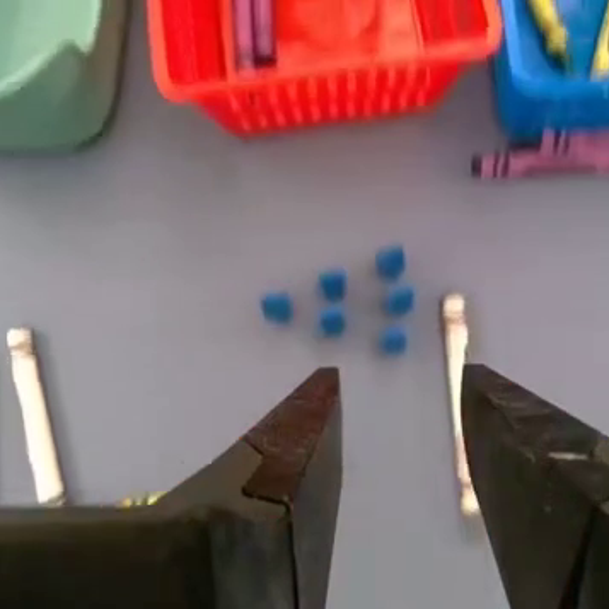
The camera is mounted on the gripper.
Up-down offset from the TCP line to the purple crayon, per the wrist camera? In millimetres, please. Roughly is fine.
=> 35 up
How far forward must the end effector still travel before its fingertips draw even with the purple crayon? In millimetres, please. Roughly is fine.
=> 131
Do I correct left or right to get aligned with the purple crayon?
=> right
